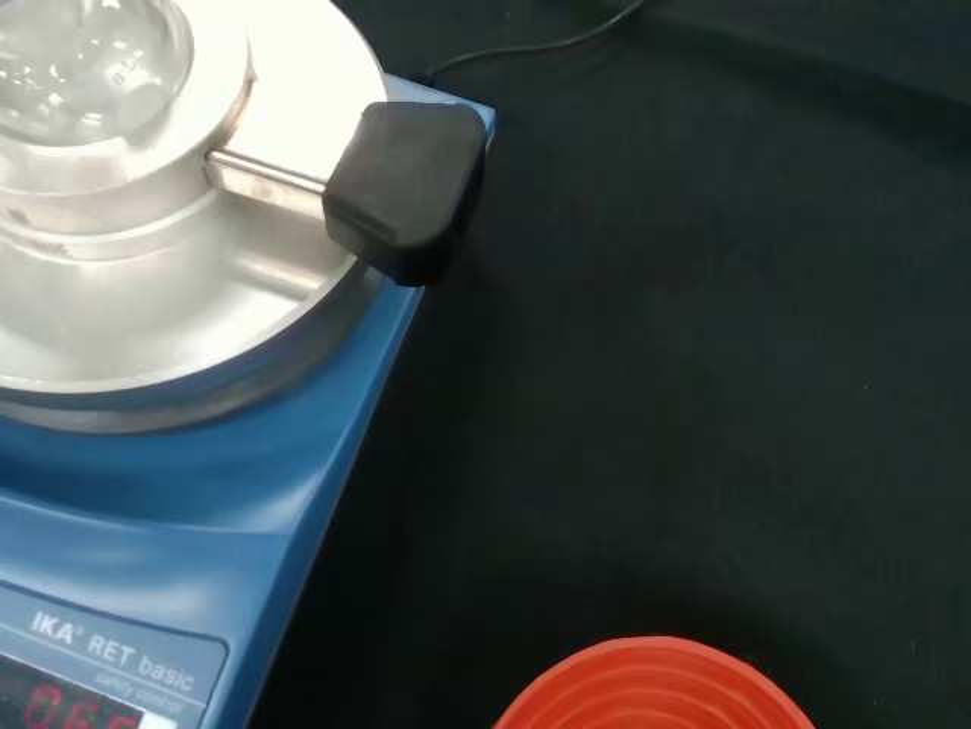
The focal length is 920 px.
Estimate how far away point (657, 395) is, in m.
0.314
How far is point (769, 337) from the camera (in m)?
0.324
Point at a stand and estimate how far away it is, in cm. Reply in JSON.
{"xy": [653, 691], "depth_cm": 24.0}
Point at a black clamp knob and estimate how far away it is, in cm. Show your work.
Pixel: (407, 189)
Edge pixels: (369, 263), (443, 104)
Size in pixels = sqrt((443 - 369)^2 + (263 - 104)^2) = 175 px
Physical size ≈ 4.0 cm
Distance = focal length * physical size / size in pixels = 920 * 4.0 / 175 = 21.0 cm
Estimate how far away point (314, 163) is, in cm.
21.3
